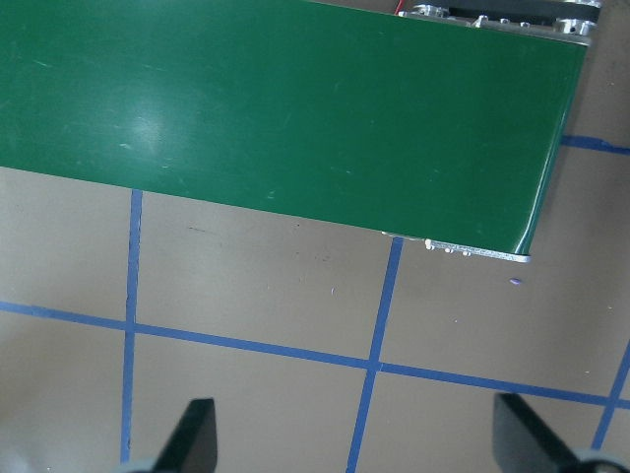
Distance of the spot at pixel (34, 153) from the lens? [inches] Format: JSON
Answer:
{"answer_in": 13.5}
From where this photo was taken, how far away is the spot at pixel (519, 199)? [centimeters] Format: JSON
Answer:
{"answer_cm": 33.3}
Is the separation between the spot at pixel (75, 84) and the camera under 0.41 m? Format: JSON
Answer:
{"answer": true}
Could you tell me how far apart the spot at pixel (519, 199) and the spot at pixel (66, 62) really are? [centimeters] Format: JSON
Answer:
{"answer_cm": 34.2}
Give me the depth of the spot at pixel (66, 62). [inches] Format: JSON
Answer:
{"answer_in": 12.8}
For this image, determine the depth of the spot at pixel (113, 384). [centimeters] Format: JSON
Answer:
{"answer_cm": 48.0}
